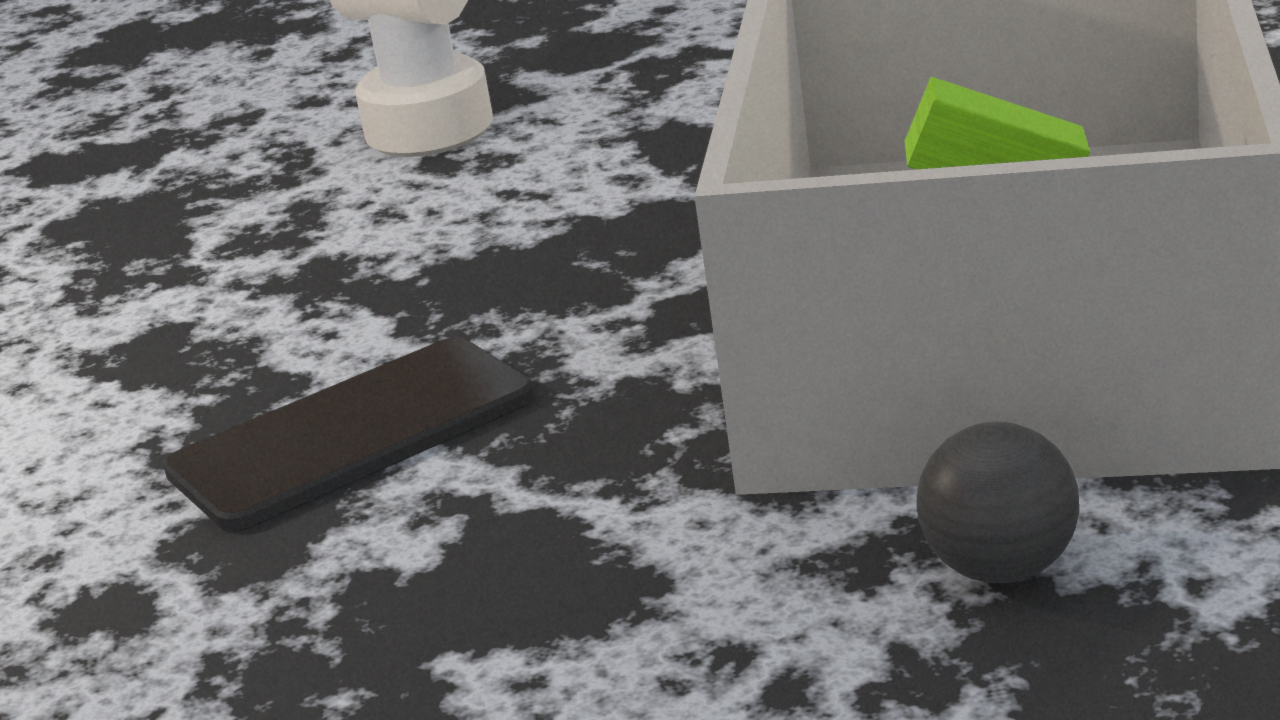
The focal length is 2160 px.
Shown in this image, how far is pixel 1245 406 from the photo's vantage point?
0.75 metres

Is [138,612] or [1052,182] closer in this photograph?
[1052,182]

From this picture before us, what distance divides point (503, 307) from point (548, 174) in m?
0.15

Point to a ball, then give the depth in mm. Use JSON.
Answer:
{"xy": [998, 502], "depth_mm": 687}

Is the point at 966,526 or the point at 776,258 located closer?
the point at 966,526

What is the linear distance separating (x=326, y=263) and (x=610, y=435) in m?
0.24

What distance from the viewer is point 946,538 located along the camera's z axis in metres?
0.70

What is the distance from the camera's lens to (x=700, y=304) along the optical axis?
3.067 ft

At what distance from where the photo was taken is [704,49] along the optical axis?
1.22 metres

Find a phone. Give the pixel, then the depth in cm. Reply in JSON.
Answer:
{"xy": [345, 432], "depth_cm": 85.9}

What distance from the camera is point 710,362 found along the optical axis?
886 millimetres

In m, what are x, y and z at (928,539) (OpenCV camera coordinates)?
(0.095, 0.059, 0.710)

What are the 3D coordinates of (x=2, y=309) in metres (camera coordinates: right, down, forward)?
(-0.305, -0.024, 1.035)

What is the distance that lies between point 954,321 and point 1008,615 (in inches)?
4.19

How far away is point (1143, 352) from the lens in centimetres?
74.2

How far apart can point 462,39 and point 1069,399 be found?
2.076 ft

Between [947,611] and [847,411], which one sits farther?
[847,411]

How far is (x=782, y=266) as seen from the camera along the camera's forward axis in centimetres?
74.5

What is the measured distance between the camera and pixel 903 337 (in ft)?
2.47
